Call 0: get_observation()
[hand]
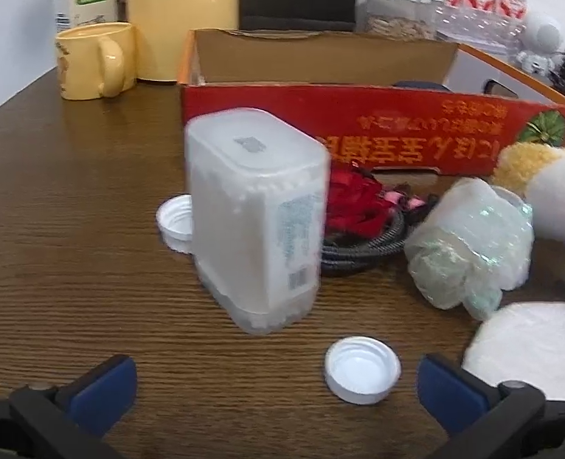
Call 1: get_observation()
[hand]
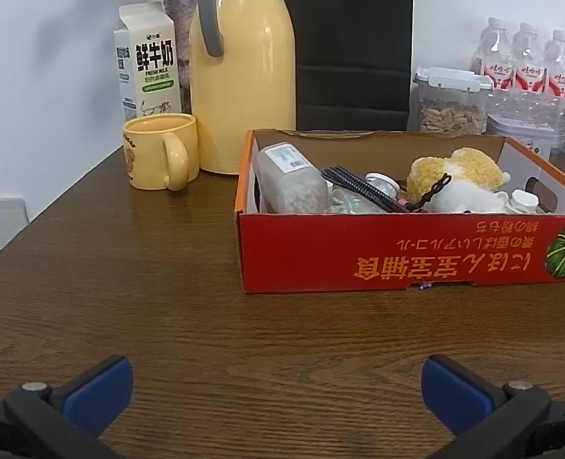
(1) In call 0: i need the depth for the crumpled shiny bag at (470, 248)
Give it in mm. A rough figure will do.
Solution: About 187 mm from the camera.
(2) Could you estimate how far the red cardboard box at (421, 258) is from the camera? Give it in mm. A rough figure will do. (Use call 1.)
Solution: 339 mm, roughly.
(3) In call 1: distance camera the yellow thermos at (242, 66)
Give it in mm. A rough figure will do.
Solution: Looks like 521 mm.
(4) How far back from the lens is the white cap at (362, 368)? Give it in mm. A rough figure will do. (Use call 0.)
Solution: 175 mm or so.
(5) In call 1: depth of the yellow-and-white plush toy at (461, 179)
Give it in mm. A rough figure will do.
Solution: Its depth is about 387 mm.
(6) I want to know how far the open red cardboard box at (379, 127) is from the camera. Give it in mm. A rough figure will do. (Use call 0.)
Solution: The open red cardboard box at (379, 127) sits about 306 mm away.
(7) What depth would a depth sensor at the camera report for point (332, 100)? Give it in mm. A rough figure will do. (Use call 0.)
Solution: Approximately 288 mm.
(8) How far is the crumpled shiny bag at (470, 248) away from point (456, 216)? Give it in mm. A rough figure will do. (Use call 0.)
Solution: Approximately 19 mm.
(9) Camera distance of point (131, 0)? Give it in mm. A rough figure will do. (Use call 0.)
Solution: Looks like 478 mm.
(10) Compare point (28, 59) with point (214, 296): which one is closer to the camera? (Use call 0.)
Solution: Going with point (214, 296).
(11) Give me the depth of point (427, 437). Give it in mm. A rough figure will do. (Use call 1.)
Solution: Roughly 229 mm.
